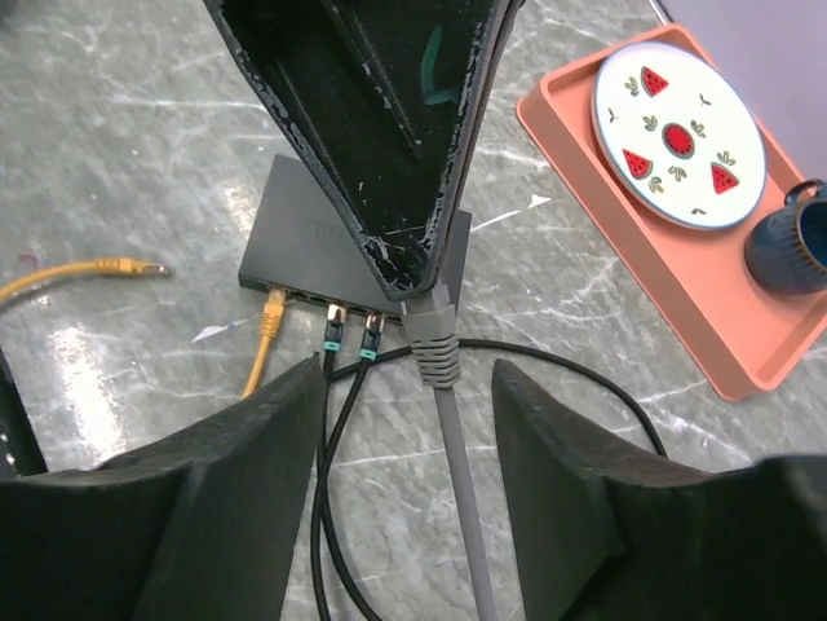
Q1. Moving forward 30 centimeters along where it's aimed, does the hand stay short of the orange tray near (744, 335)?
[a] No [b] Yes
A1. a

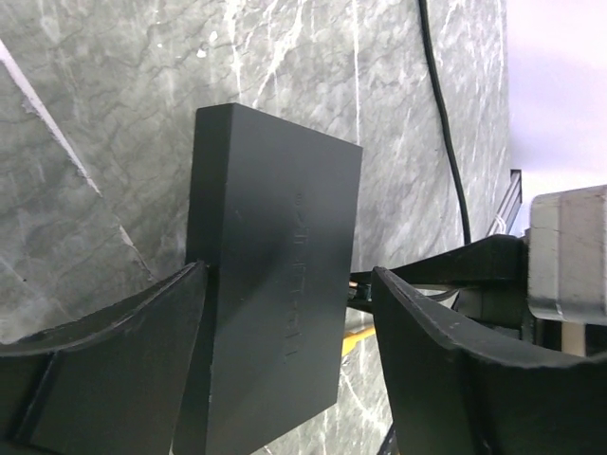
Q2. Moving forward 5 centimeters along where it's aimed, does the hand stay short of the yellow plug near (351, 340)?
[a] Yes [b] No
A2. b

